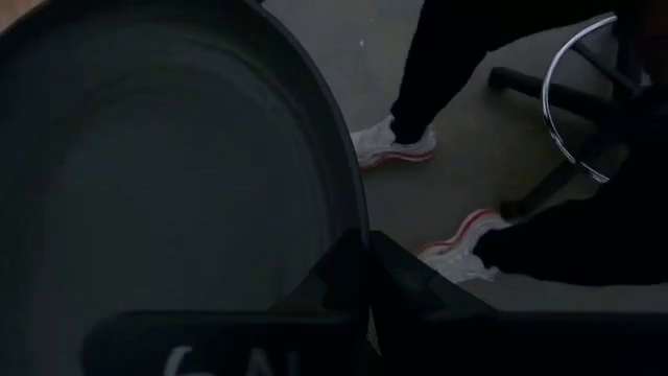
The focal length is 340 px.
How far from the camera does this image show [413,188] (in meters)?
1.006

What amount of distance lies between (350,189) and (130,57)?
0.404ft

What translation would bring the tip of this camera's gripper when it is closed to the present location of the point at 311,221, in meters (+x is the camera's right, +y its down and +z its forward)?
(-0.020, -0.007, 0.025)

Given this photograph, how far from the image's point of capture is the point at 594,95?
0.828 meters

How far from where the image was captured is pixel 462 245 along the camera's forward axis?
35.16 inches

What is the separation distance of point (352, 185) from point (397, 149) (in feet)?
2.966

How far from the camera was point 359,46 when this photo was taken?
1.128 metres

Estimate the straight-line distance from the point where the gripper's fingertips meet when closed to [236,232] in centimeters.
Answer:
6.1

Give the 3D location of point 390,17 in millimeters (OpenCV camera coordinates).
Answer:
(183, -587, 1133)

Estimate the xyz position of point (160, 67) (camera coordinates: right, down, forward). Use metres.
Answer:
(-0.081, -0.057, 0.154)

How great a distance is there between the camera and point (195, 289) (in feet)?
0.470

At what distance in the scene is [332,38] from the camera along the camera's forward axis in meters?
1.151

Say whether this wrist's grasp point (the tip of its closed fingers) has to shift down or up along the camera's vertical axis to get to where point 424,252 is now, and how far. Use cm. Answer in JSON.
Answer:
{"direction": "down", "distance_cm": 14.6}

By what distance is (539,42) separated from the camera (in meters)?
1.046

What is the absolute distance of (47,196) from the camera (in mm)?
158

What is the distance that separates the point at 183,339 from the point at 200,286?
12.0 centimetres

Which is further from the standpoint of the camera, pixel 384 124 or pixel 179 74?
pixel 384 124

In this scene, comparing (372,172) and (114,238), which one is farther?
(372,172)

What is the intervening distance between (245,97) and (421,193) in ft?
2.960

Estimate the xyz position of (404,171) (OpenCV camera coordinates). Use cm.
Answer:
(20.6, -6.0, 102.5)

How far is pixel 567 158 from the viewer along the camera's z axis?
31.00 inches

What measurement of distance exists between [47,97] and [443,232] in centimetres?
92.7

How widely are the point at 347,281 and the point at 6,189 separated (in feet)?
0.584

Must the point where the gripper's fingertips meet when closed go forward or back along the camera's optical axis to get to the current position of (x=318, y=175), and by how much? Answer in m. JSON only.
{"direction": "forward", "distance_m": 0.023}
